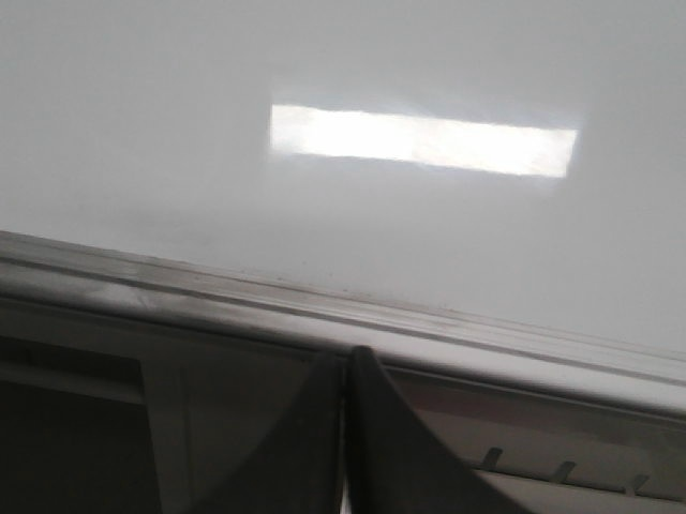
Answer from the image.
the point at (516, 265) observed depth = 20.2 centimetres
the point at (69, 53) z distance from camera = 20.9 centimetres
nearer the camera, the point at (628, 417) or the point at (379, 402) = The point at (379, 402)
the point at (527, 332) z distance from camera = 19.5 centimetres
